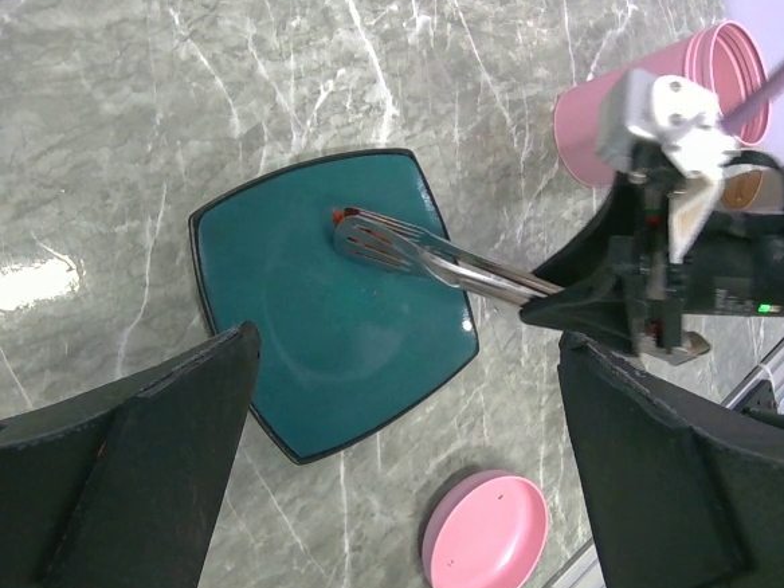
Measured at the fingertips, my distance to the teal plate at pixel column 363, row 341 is 224mm.
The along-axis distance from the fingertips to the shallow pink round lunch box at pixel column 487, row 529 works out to 34mm.
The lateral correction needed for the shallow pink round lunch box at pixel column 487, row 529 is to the right.
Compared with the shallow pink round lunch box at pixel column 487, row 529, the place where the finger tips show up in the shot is higher.
